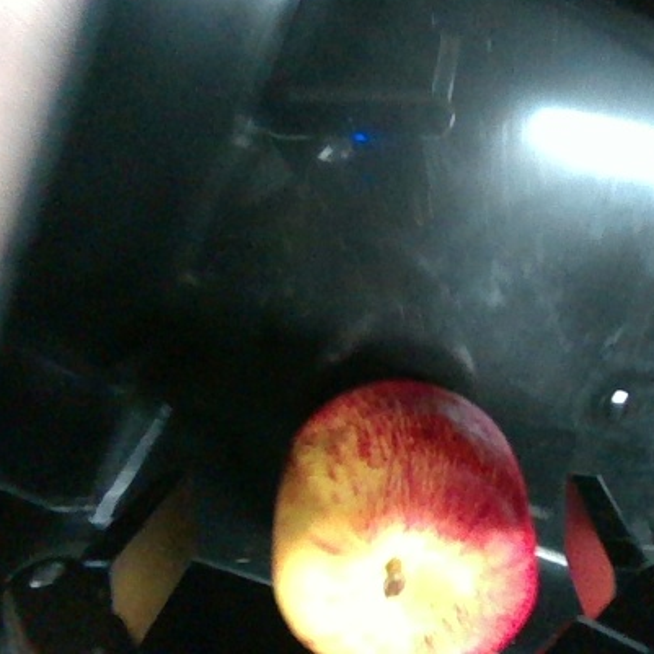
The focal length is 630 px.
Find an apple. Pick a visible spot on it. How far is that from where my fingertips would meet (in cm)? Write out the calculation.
Where the fingertips would meet: pixel (379, 508), depth: about 16.4 cm
Apple: pixel (405, 540), depth: about 14.4 cm
Ahead = object depth - fingertip depth = 14.4 - 16.4 = -2.0 cm
Right of the fingertips: about 0.7 cm
Down from the fingertips: about 0.0 cm
Straight-line distance = sqrt(ahead^2 + right^2 + down^2) = sqrt((-2.0)^2 + 0.7^2 + 0.0^2) = 2.1 cm
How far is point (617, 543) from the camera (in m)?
0.118
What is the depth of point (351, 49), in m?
0.180
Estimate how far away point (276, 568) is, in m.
0.154
